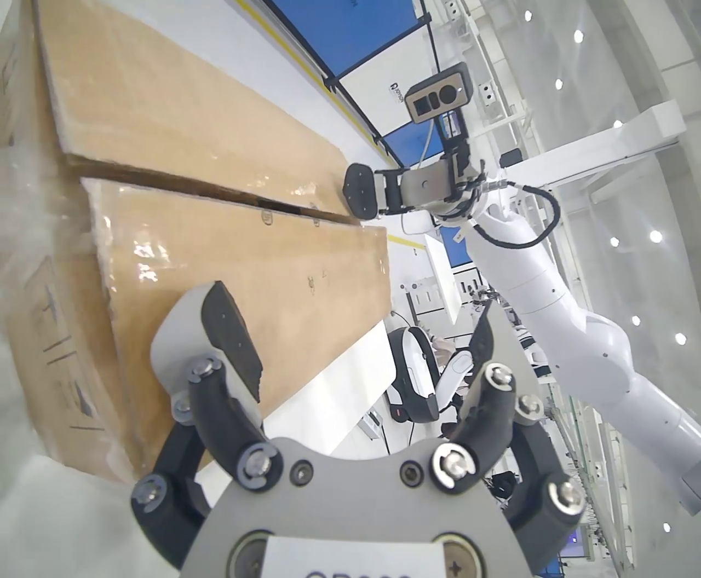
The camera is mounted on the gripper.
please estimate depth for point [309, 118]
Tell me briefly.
Close to 7.0 feet.
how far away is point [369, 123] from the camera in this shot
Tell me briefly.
Around 11.1 feet.
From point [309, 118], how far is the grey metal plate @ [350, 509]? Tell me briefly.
approx 8.5 feet
